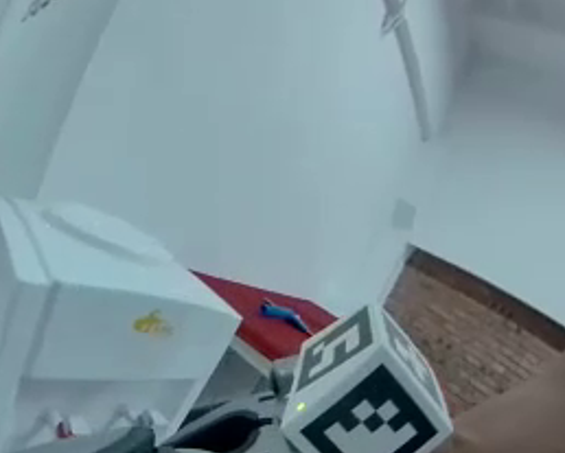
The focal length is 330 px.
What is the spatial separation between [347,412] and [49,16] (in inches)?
47.87

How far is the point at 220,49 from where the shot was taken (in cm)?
79.4

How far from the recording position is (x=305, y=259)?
159.8cm

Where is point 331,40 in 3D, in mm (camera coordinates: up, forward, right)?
(650, 1186, 202)

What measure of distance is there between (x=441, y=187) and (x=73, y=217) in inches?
107.98

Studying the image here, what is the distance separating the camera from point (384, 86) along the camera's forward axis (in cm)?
168.9

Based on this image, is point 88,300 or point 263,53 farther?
point 263,53

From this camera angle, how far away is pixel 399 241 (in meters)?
2.647

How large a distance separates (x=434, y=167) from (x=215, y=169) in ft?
7.345

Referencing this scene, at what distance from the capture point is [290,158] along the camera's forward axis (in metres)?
1.203

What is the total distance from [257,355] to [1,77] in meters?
1.387

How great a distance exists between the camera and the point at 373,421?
0.527 feet

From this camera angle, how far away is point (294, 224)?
4.561 ft

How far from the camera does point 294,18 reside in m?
0.986

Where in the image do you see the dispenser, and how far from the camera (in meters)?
(84,327), 0.237 meters

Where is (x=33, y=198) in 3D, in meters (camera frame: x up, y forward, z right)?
(0.076, 0.525, -0.469)

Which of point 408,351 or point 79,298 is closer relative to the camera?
point 408,351

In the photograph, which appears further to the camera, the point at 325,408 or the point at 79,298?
the point at 79,298
